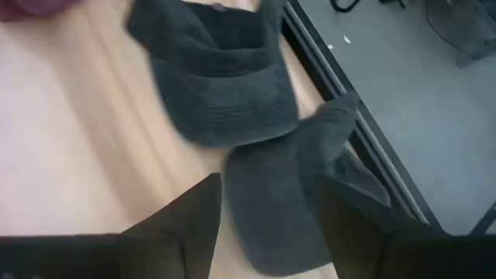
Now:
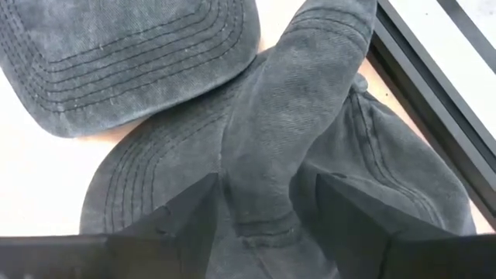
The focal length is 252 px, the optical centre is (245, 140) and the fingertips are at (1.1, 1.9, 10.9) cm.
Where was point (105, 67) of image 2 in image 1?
[240, 115]
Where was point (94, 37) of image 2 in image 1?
[238, 101]
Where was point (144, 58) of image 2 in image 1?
[262, 114]
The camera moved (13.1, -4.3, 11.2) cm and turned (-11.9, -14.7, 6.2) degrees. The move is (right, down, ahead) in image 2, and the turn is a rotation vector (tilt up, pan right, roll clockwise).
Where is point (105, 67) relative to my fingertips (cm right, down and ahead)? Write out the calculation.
Match in image 1: (240, 115)
Lens distortion: small
Without the rotation = (240, 115) rotated by (11.9, 14.7, -6.2) degrees = (301, 56)
Disparity in x = 301 - 105 = 196 px
Pixels from centre = 301 - 245 = 56 px
Depth = (focal length × move right - pixels from centre × move ahead) / disparity = (252 × 13.1 - 56 × 11.2) / 196 = (3301.2 - 627.2) / 196 = 2674 / 196 = 13.6 cm
Right of the camera = (x - centre x) × depth / focal length = (105 - 245) × 13.6 / 252 = -7.6 cm
Down from the camera = (y - centre y) × depth / focal length = (67 - 140) × 13.6 / 252 = -3.9 cm
Offset = (right, down, depth) - fingertips = (-7.6, -3.9, 13.6) - (1.1, 1.9, 10.9) = (-8.7, -5.8, 2.7) cm
Between the fingers? no
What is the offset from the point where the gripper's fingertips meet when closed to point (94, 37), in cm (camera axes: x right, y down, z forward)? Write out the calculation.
Match in image 1: (238, 101)
Lens distortion: small
Without the rotation = (238, 101) rotated by (11.9, 14.7, -6.2) degrees = (298, 40)
Disparity in x = 298 - 94 = 204 px
Pixels from centre = 298 - 245 = 53 px
Depth = (focal length × move right - pixels from centre × move ahead) / disparity = (252 × 13.1 - 53 × 11.2) / 204 = (3301.2 - 593.6) / 204 = 2707.6 / 204 = 13.3 cm
Right of the camera = (x - centre x) × depth / focal length = (94 - 245) × 13.3 / 252 = -8.0 cm
Down from the camera = (y - centre y) × depth / focal length = (37 - 140) × 13.3 / 252 = -5.4 cm
Offset = (right, down, depth) - fingertips = (-8.0, -5.4, 13.3) - (1.1, 1.9, 10.9) = (-9.1, -7.3, 2.4) cm
Between the fingers? no
